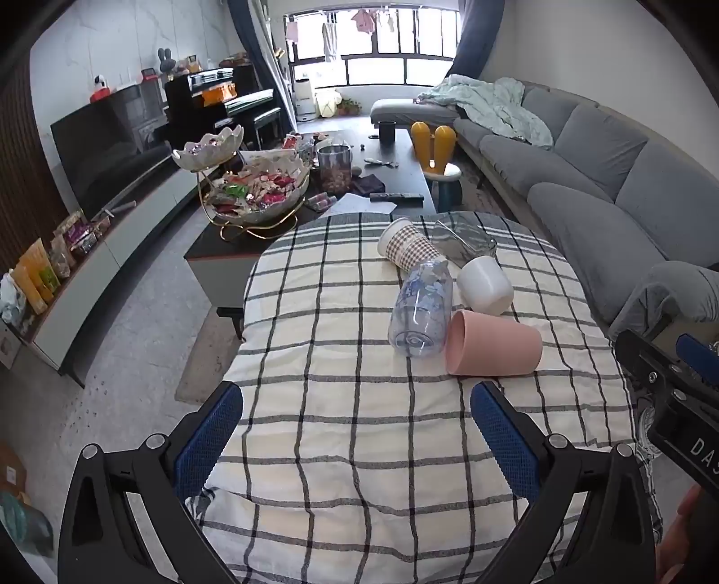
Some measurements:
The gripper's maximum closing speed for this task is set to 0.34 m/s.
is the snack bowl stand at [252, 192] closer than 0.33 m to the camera no
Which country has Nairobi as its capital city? Kenya
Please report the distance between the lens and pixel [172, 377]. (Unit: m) Roughly 0.865 m from the viewpoint.
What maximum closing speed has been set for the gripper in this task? The maximum closing speed has been set to 0.34 m/s.
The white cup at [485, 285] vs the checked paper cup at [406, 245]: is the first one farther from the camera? no
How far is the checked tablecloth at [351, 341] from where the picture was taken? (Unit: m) Somewhere near 0.352 m.
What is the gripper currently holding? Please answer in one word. Nothing
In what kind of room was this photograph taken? The photograph was taken in a living room.
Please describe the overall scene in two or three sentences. An open gripper faces a cloth-covered surface on which several cups and other drinking vessels are grouped together. Behind it is a living room with a long sofa, a low table bearing a bowl of sweets, and a television along the left wall. A bright window with laundry hanging in front of it is visible at the far end.
